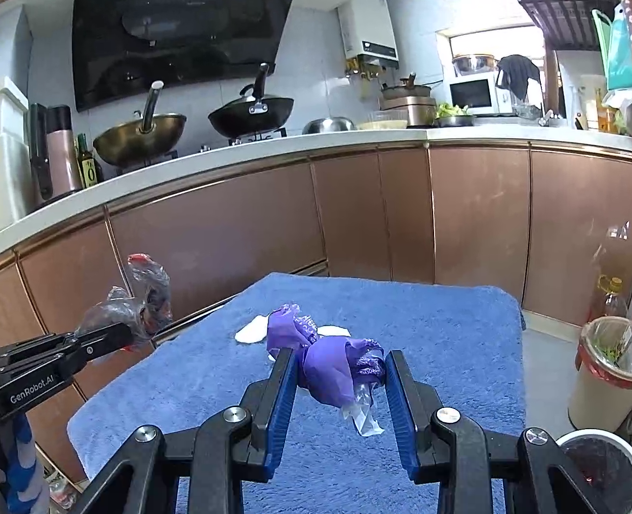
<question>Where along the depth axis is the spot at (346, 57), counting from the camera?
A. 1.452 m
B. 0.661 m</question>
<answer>A. 1.452 m</answer>
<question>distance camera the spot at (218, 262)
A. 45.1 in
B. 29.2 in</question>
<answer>B. 29.2 in</answer>
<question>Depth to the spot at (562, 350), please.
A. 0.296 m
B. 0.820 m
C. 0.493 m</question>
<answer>B. 0.820 m</answer>
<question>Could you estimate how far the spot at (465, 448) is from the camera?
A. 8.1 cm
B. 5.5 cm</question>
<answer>B. 5.5 cm</answer>
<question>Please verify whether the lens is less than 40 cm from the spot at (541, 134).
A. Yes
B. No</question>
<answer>B. No</answer>
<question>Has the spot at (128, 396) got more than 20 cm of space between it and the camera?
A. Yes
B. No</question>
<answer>A. Yes</answer>
